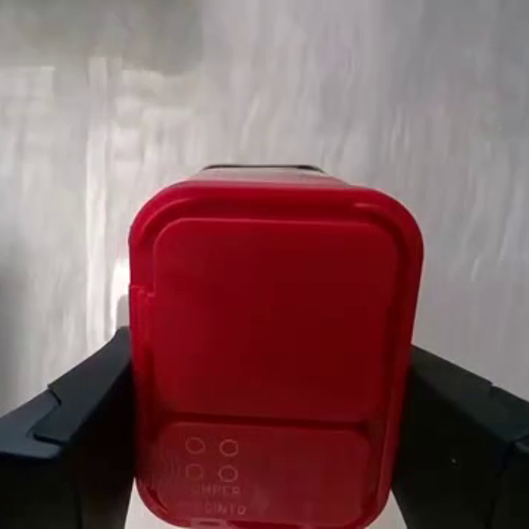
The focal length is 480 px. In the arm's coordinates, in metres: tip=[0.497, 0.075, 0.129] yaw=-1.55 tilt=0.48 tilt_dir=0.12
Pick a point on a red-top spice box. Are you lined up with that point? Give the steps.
Red-top spice box: pixel (275, 346)
Going straight down, the gripper lands at: (251, 353)
Gap right in the picture ≈ 0.003 m
Gap up in the picture ≈ 0.003 m
Picture right, in the arm's axes = (cos(yaw), sin(yaw)) = (cos(-1.55), sin(-1.55)) = (0.021, -1.000)
Picture up, in the arm's axes = (-sin(yaw), cos(yaw)) = (1.000, 0.021)
Move = gap right * picture right + gap up * picture up = 0.003 * (0.021, -1.000) + 0.003 * (1.000, 0.021) = (0.003, -0.003) m
Target = tip + move = (0.497, 0.075) + (0.003, -0.003) = (0.500, 0.072) m
Length of the move = sqrt(0.003^2 + (-0.003)^2) = 0.004 m
Lined up (within 0.02 m)? 0.004 < 0.02, so yes
